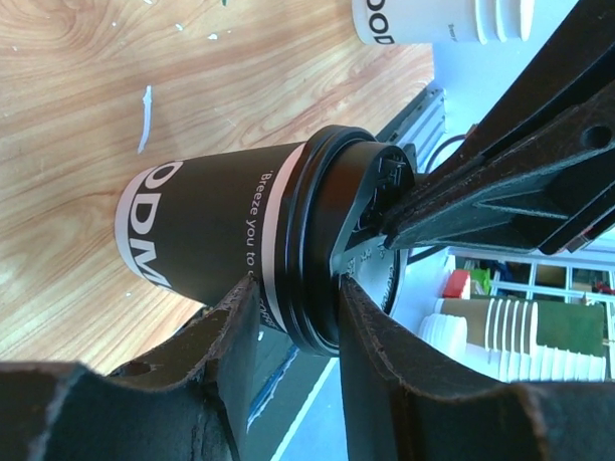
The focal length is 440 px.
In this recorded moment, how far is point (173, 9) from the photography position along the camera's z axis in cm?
22.1

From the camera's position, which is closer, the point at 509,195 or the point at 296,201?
the point at 296,201

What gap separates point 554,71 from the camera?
159mm

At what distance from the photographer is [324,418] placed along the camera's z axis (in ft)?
1.344

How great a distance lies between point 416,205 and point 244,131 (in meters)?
0.150

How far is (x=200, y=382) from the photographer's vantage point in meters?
0.066

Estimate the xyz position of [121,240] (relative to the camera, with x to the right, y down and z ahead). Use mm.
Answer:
(-86, 5, 198)

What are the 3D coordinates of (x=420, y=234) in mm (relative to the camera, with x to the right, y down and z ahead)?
(44, 2, 170)

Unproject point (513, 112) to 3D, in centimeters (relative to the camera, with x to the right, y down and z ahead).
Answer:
(7.7, -4.4, 16.4)

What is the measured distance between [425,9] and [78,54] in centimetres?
29.4

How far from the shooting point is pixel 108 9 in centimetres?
18.9

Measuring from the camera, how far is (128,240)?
19.3 centimetres

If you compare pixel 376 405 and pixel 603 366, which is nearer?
pixel 376 405

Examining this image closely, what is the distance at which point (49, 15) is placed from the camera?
168 millimetres

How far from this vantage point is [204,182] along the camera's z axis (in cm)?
17.2

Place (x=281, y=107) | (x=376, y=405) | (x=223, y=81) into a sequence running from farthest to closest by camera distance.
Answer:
(x=281, y=107) → (x=223, y=81) → (x=376, y=405)

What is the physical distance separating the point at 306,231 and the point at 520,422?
107 mm

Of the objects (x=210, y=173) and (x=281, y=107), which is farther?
(x=281, y=107)

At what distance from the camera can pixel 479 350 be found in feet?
2.309

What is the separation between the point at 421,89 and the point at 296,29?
1.098 ft

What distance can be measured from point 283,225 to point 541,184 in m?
0.111

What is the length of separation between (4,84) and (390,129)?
422 millimetres

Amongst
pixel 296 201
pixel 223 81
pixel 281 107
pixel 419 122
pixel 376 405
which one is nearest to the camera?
pixel 376 405
